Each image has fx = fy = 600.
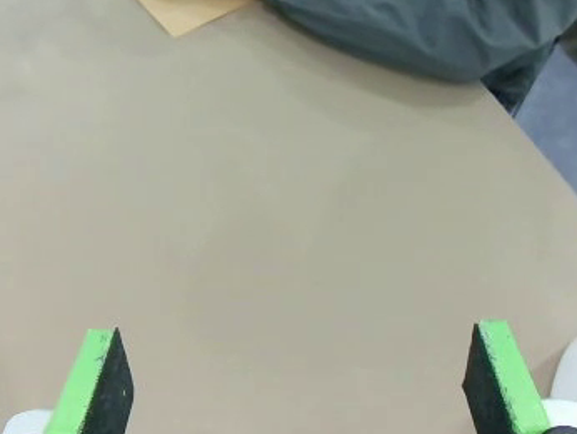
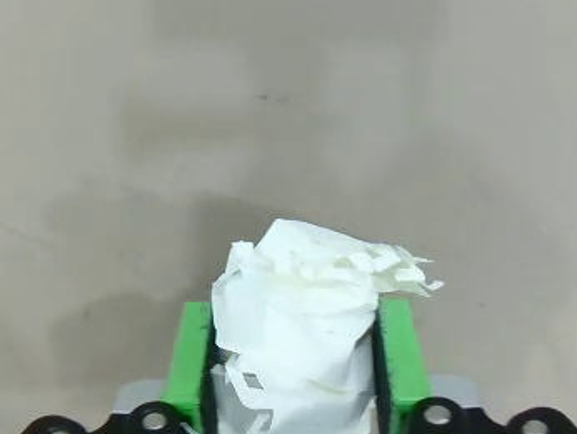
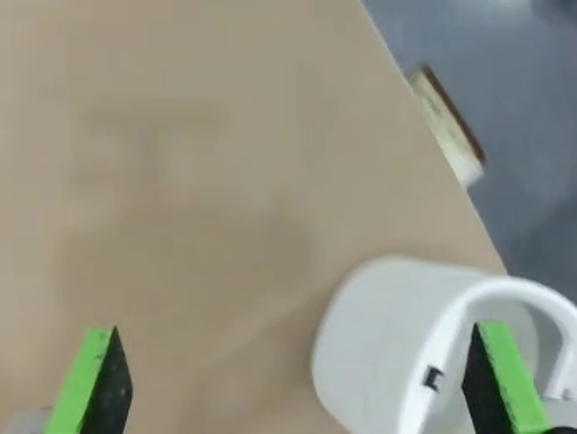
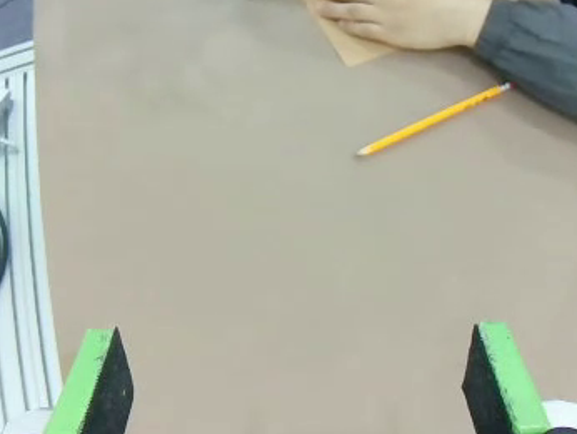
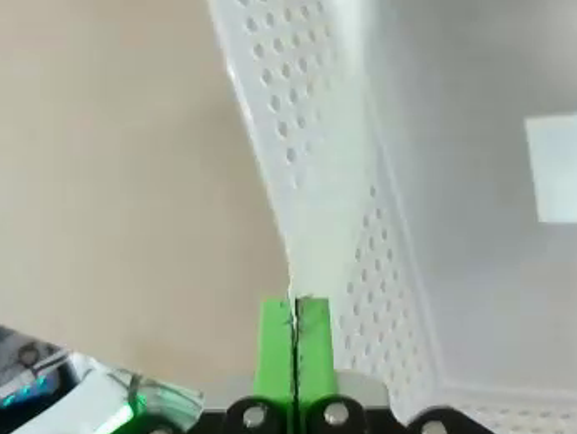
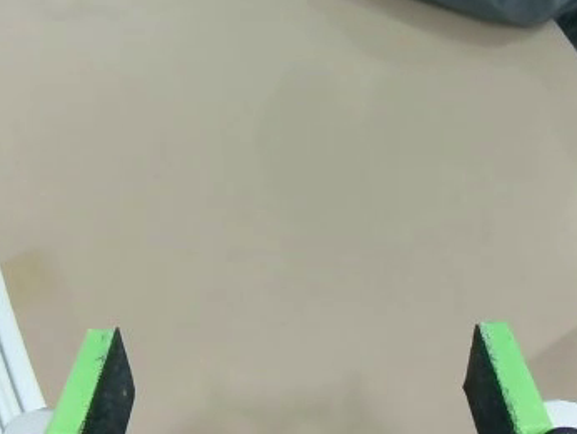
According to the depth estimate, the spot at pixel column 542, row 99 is 21.6 inches from the camera.
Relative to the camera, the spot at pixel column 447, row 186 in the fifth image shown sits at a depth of 11.3 inches.
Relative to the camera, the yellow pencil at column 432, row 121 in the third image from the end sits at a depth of 21.8 inches.
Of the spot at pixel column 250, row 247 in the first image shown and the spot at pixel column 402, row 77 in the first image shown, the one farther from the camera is the spot at pixel column 402, row 77 in the first image shown.
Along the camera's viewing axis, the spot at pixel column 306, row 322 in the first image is 19.3 inches out.
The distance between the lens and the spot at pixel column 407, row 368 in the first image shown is 18.8 inches.
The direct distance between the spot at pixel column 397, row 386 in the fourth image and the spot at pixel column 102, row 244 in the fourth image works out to 11.1 inches.
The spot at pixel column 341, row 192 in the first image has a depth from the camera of 21.6 inches.
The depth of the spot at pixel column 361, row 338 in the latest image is 18.5 inches.
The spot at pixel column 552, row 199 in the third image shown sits 62.7 inches from the camera.
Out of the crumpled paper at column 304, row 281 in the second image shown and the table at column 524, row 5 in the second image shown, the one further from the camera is the table.
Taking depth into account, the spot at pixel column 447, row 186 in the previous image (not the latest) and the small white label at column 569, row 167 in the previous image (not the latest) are 2.5 inches apart.
